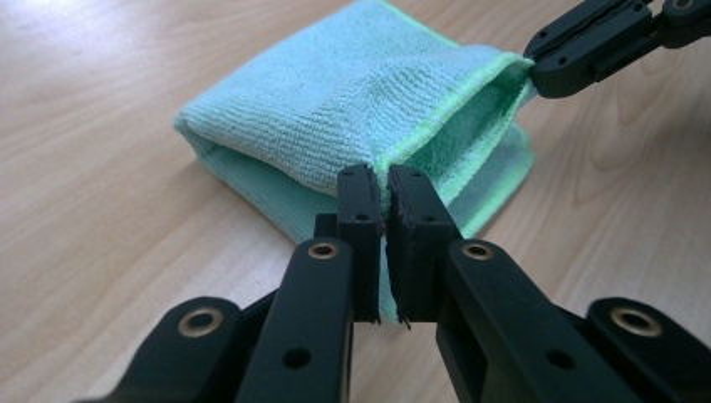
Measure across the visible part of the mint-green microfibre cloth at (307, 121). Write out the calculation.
Physical size ≈ 13.9 cm
Opposite edges: (175, 125), (513, 115)
Apparent size = √((513 - 175)² + (125 - 115)²) = 338 px
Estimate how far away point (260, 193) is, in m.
0.160
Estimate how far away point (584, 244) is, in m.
0.169
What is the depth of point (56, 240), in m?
0.147
